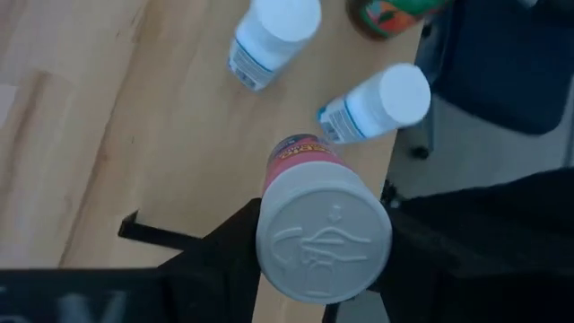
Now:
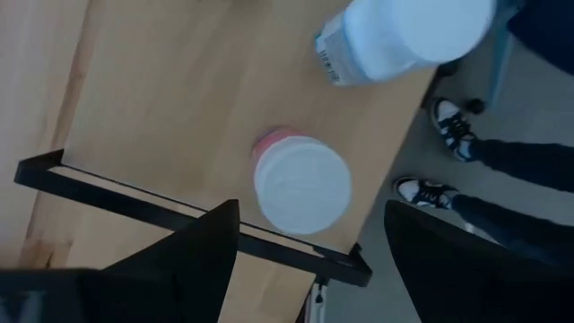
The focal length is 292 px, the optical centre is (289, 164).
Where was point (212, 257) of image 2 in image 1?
on the gripper
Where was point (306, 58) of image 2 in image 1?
[312, 127]
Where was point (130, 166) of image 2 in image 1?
[189, 219]
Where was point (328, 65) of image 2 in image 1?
[332, 130]
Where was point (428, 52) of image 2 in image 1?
[400, 117]
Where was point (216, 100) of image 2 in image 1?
[252, 161]
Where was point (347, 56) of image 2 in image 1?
[349, 123]
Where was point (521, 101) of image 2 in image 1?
[456, 146]
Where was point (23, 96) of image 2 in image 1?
[52, 180]
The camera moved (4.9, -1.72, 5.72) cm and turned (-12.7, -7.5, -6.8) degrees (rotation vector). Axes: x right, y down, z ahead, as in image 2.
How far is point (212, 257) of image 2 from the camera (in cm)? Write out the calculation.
Same point in image 1: it moves with the camera, so can't triangulate
Depth ≈ 7.8 cm
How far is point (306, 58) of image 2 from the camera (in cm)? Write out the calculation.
Same point in image 1: (312, 127)
Lens distortion: small
Without the rotation = (312, 127) rotated by (12.7, 7.5, 6.8) degrees = (362, 62)
Shift in x = 362 - 306 = 56 px
Pixels from centre = 362 - 289 = 73 px
Depth = (focal length · move right - pixels from centre · move ahead) / shift = (292 · 4.9 - 73 · 5.72) / 56 = (1430.8 - 417.56) / 56 = 1013.24 / 56 = 18.1 cm
